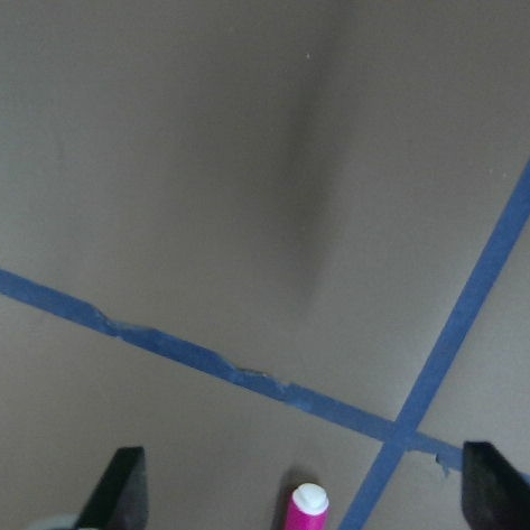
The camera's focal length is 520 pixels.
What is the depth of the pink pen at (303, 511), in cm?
20.8
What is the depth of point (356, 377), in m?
0.203
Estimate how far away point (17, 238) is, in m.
0.193
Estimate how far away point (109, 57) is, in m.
0.176
